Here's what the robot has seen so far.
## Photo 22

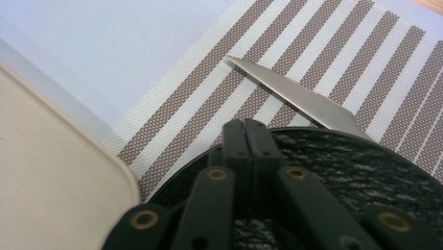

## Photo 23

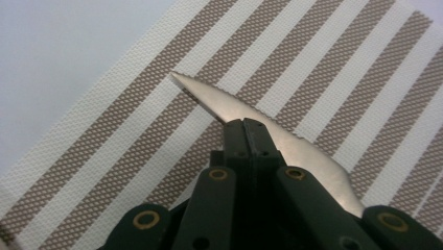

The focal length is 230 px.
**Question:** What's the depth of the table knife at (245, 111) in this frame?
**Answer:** roughly 11.3 cm

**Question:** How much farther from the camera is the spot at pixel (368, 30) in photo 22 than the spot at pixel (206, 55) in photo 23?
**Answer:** 6.1 cm

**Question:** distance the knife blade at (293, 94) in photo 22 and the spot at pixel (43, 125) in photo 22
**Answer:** roughly 17.4 cm

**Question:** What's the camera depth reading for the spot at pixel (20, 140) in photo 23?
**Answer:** roughly 11.0 cm

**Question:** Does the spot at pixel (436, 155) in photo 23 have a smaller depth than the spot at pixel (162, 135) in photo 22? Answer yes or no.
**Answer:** yes

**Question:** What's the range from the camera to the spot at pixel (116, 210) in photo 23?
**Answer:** roughly 10.5 cm

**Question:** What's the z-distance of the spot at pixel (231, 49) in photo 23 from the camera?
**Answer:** roughly 12.0 cm

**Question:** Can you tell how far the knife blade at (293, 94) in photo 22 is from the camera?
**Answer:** roughly 16.3 cm

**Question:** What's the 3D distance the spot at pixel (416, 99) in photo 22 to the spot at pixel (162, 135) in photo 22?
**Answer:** roughly 18.4 cm

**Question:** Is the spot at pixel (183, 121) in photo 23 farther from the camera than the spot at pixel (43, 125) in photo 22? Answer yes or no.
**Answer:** no

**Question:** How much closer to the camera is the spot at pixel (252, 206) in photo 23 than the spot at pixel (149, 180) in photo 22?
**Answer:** 6.9 cm

